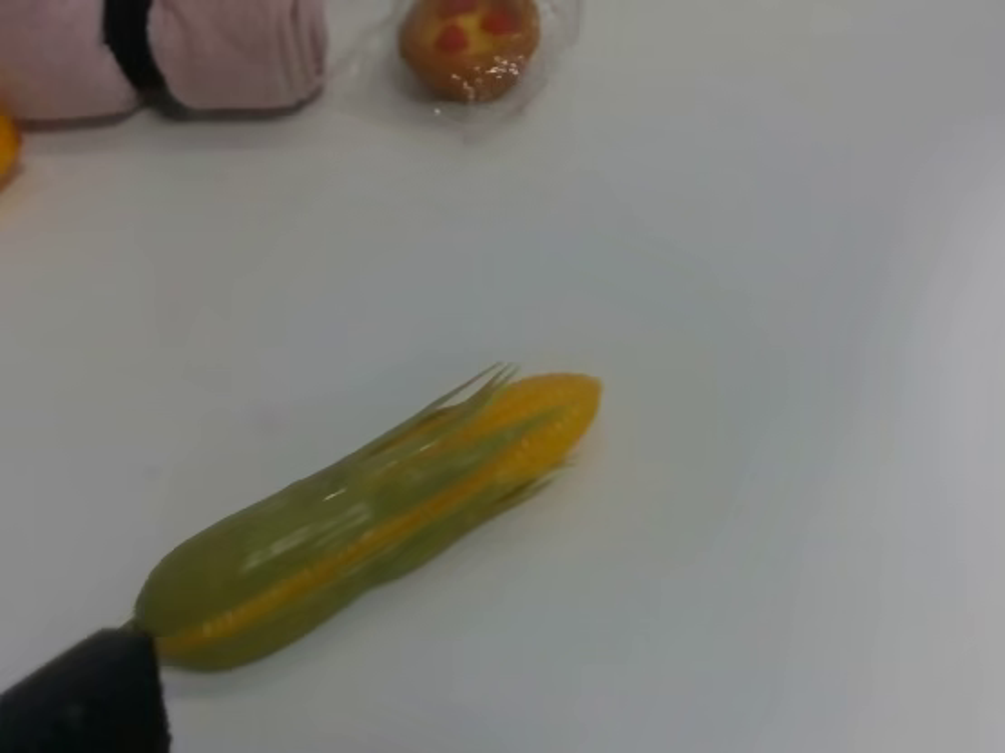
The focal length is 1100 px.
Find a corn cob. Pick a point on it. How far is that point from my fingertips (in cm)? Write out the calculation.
Where the fingertips would meet: at (606, 710), depth ~ 12.0 cm
Corn cob: at (363, 516), depth ~ 38.8 cm
Ahead = object depth - fingertip depth = 38.8 - 12.0 = 26.8 cm
Right of the fingertips ~ -8.0 cm
Down from the fingertips ~ -0.1 cm
Distance = sqrt(ahead**2 + right**2 + down**2) = sqrt(26.8**2 + (-8.0)**2 + (-0.1)**2) = 28.0 cm
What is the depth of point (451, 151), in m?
0.556
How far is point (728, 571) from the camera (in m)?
0.417
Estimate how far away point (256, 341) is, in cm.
48.6
